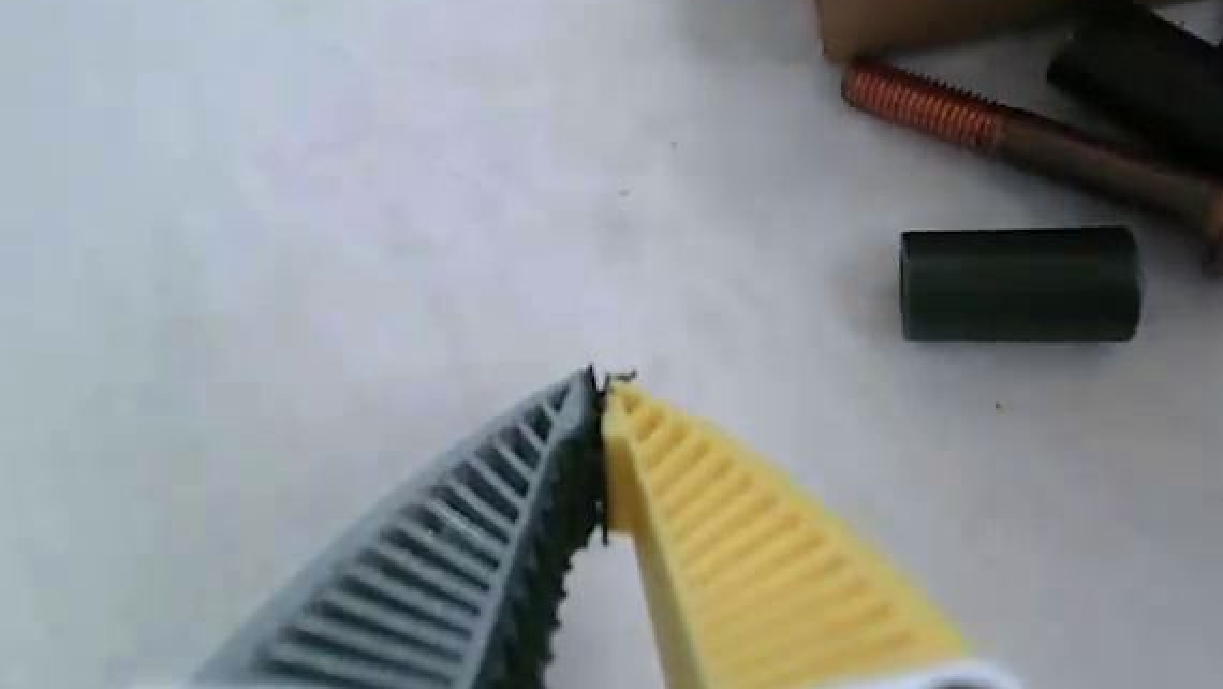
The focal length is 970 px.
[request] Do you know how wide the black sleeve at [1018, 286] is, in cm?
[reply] The black sleeve at [1018, 286]: about 1.8 centimeters.
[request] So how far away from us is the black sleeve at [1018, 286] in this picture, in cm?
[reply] 15.0 centimeters from the camera.
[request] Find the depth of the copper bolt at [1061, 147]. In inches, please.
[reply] Somewhere near 6.4 inches.
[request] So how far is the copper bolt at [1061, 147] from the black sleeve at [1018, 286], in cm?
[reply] Close to 2.8 centimeters.
